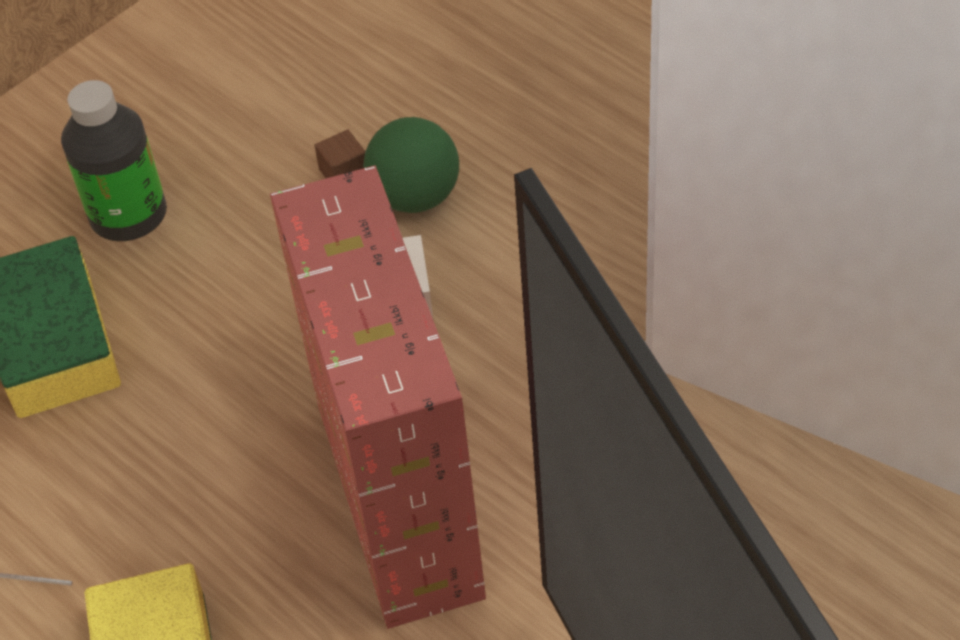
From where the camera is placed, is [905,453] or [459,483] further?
[905,453]

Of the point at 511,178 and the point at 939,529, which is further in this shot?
the point at 511,178

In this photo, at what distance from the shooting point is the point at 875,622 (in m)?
1.050

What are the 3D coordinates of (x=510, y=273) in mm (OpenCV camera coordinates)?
(21, -32, 1229)

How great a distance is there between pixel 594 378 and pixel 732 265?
342 mm

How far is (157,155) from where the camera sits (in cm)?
131.9

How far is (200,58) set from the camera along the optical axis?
1380 mm

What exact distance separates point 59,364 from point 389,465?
1.030 ft

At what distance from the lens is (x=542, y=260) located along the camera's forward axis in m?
0.738

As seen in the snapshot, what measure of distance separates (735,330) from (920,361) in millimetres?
120

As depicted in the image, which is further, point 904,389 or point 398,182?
point 398,182

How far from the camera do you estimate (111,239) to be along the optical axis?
1.269 metres

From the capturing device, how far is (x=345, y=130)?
128.4 centimetres

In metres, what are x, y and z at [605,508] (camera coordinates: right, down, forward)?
(0.055, 0.083, 0.793)

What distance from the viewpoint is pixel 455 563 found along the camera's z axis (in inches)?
40.65

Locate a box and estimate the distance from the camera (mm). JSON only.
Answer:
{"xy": [383, 394], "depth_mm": 915}

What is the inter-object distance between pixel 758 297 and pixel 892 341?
83mm

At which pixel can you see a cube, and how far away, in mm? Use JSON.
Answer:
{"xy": [339, 154], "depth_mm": 1270}

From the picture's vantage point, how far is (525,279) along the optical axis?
778 mm
